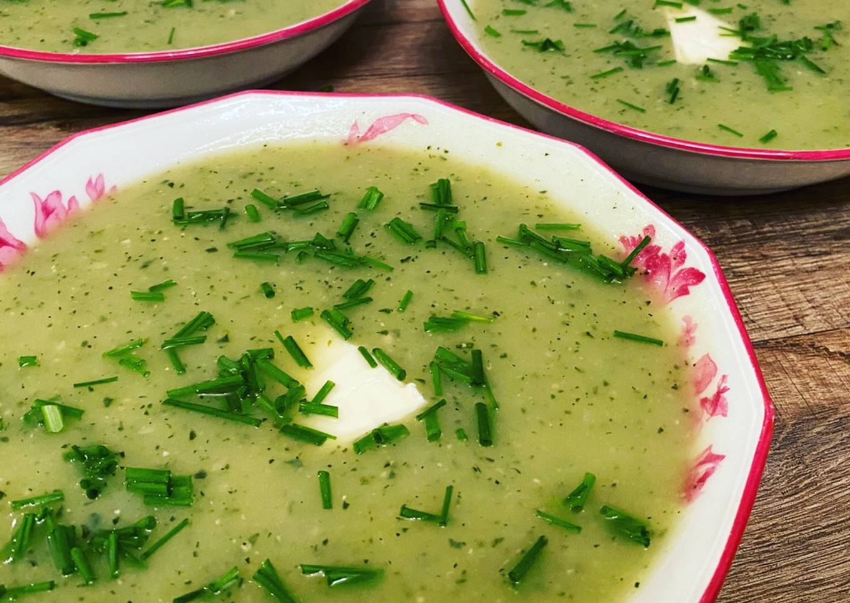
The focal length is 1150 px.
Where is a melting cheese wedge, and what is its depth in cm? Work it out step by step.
Location: (354, 390)
Edge pixels: (302, 346), (401, 421)
Span in the image = √((401 - 302)² + (421 - 346)²) = 124 px
Physical span ≈ 3.1 cm
Depth = focal length · physical span / span in the image = 1150 · 3.1 / 124 = 28.8 cm
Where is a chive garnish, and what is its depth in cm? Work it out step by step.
Location: (212, 411)
Edge pixels: (162, 401), (261, 423)
Span in the image = √((261 - 162)² + (423 - 401)²) = 101 px
Physical span ≈ 2.5 cm
Depth = focal length · physical span / span in the image = 1150 · 2.5 / 101 = 28.5 cm
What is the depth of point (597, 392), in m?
0.292
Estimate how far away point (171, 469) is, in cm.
27.7
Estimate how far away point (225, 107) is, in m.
0.359
